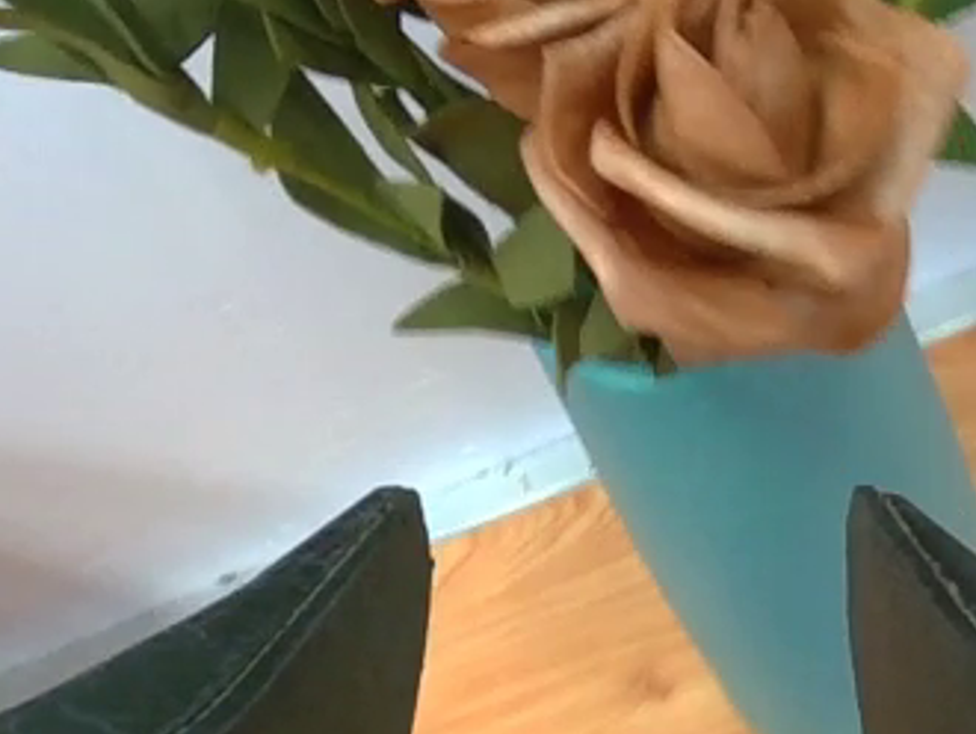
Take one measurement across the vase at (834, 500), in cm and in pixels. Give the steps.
Actual size ~ 8.1 cm
Endpoints: (661, 582), (958, 442)
Size in the image = sqrt((958 - 661)**2 + (582 - 442)**2) = 328 px
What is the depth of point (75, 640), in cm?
55.9
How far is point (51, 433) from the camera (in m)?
0.459
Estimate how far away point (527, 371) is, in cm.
48.9
